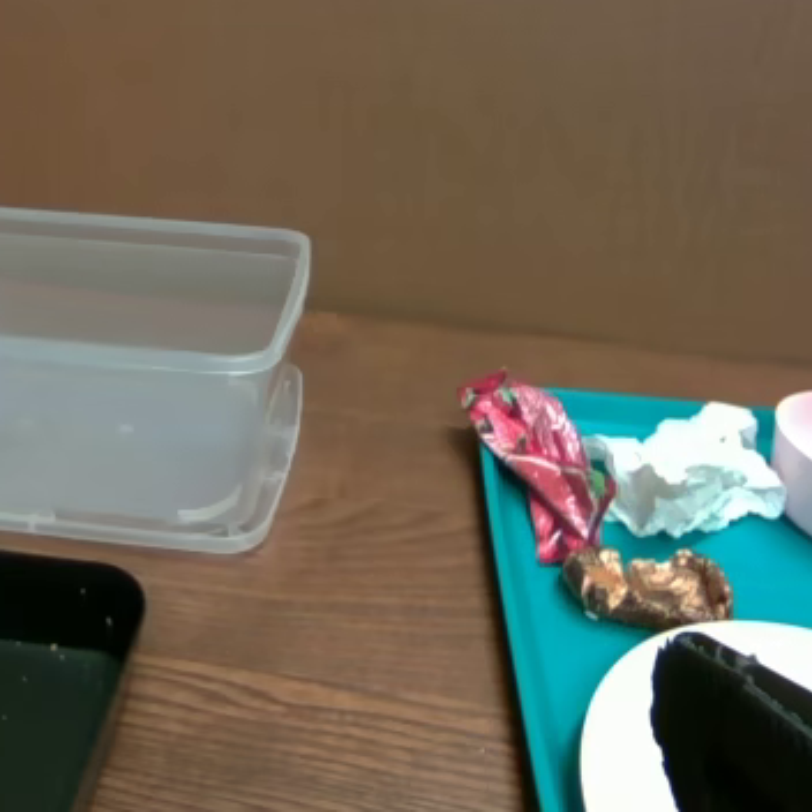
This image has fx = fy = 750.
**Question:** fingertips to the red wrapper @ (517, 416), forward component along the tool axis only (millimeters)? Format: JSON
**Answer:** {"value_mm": 315}

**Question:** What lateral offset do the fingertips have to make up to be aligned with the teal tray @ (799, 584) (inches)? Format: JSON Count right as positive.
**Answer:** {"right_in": 9.4}

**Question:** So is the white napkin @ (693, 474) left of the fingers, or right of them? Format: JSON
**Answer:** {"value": "right"}

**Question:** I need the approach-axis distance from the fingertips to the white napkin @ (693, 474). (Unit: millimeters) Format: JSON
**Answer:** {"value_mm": 242}

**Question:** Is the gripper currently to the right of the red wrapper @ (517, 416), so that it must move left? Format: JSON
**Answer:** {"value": false}

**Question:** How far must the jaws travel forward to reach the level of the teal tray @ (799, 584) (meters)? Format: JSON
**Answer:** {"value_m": 0.210}

